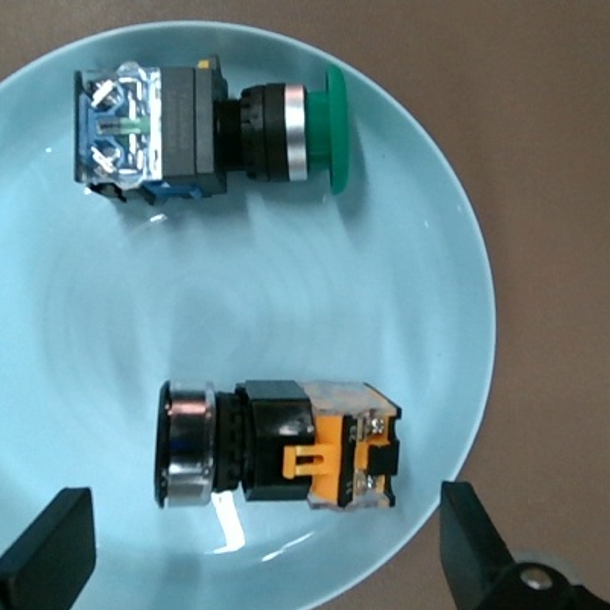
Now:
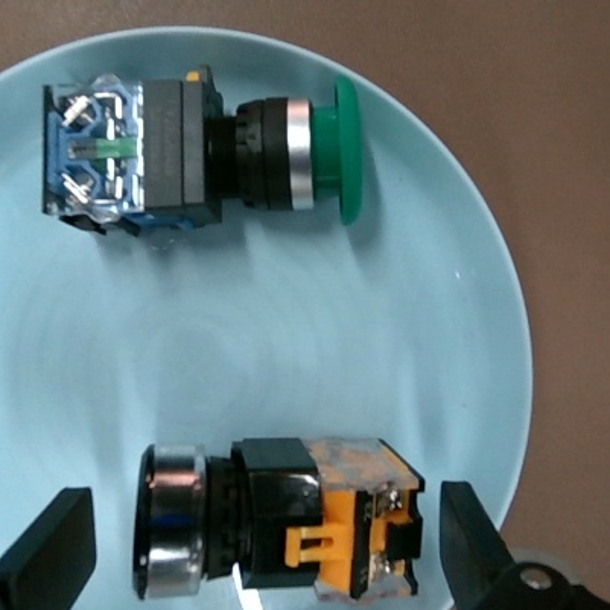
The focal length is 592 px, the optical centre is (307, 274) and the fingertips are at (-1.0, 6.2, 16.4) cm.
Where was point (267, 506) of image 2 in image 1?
[267, 429]
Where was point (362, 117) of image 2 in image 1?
[349, 101]
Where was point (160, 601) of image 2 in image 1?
[177, 510]
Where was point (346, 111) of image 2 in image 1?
[335, 96]
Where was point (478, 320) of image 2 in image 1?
[450, 280]
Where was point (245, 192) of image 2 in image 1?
[249, 164]
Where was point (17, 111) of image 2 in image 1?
[46, 96]
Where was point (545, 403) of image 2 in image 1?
[508, 355]
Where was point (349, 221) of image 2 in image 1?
[337, 191]
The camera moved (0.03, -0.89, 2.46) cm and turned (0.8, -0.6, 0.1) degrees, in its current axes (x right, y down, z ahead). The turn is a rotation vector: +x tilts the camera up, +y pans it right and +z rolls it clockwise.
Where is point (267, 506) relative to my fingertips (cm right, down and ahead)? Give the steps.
In image 1: (267, 429)
Lens distortion: small
With the camera's turn undone = (267, 429) rotated by (-0.8, 0.6, -0.1) degrees = (273, 438)
Disparity in y = 438 − 506 = -68 px
Pixels from centre = 438 − 274 = 164 px
Depth = (focal length × move down − pixels from centre × move ahead) ÷ disparity = (592 × (-0.89) − 164 × 2.46) ÷ (-68) = (-526.88 − 403.44) ÷ (-68) = -930.32 ÷ (-68) = 13.7 cm
Right of the camera = (x − centre x) × depth ÷ focal length = (267 − 307) × 13.7 ÷ 592 = -0.9 cm
Down from the camera = (y − centre y) × depth ÷ focal length = (506 − 274) × 13.7 ÷ 592 = 5.4 cm
Offset = (right, down, depth) − fingertips = (-0.9, 5.4, 13.7) − (-1.0, 6.2, 16.4) = (0.1, -0.8, -2.7) cm
Between the fingers? maybe
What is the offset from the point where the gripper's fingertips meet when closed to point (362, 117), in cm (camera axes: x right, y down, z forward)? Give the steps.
In image 1: (349, 101)
Lens distortion: small
With the camera's turn undone = (349, 101) rotated by (-0.8, 0.6, -0.1) degrees = (355, 110)
Disparity in x = 355 − 362 = -7 px, too small to triangulate
Estimated depth ≈ 16.0 cm
Right of the camera = (x − centre x) × depth ÷ focal length = (362 − 307) × 16.0 ÷ 592 = 1.5 cm
Down from the camera = (y − centre y) × depth ÷ focal length = (117 − 274) × 16.0 ÷ 592 = -4.2 cm
Offset = (right, down, depth) − fingertips = (1.5, -4.2, 16.0) − (-1.0, 6.2, 16.4) = (2.5, -10.4, -0.4) cm
Between the fingers? no
